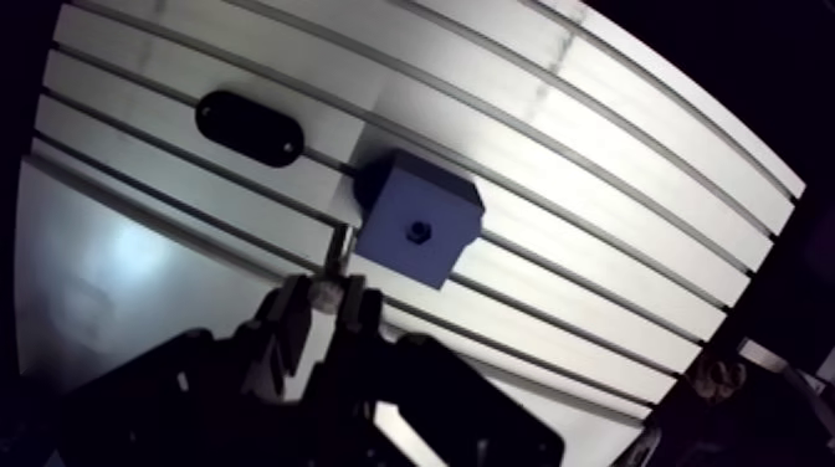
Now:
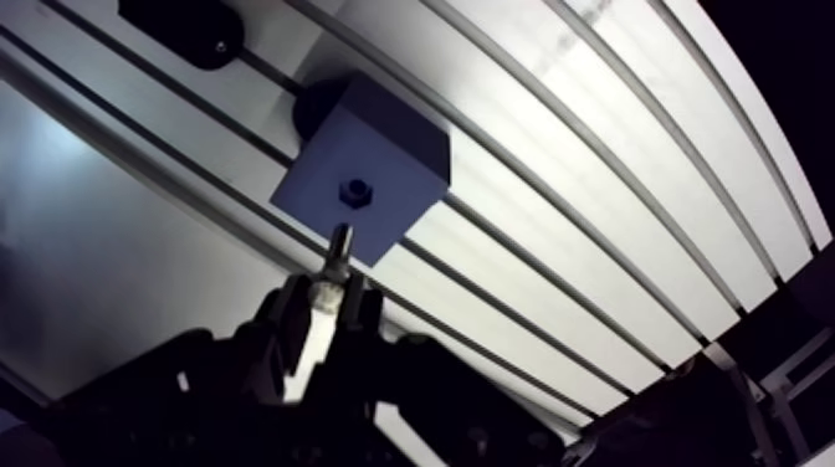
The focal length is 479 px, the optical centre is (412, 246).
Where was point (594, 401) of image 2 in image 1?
[647, 390]
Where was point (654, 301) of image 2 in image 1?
[671, 282]
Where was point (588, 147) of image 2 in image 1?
[580, 167]
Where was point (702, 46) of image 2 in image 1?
[643, 65]
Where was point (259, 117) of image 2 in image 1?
[325, 199]
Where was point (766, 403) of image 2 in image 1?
[827, 392]
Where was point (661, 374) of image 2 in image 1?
[699, 349]
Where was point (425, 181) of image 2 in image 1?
[469, 213]
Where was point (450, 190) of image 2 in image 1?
[485, 227]
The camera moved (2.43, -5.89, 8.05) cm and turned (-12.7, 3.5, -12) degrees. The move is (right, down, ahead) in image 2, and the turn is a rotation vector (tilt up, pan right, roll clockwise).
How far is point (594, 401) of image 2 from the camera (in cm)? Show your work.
Match in image 1: (647, 390)
Lens distortion: too large to triangulate
Depth by eye ≈ 46.8 cm
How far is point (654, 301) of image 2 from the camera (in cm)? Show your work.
Match in image 1: (671, 282)
Lens distortion: too large to triangulate
Depth by eye ≈ 38.2 cm
